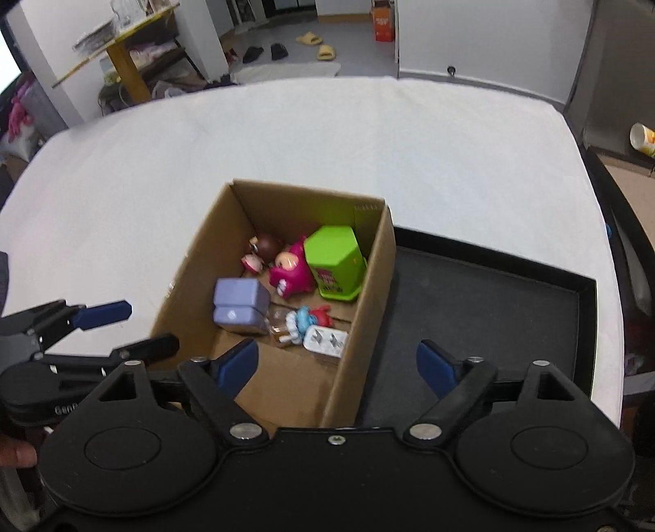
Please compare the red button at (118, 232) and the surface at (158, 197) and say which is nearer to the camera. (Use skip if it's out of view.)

skip

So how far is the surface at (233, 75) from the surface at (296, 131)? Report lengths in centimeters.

About 164.3 cm, straight-line.

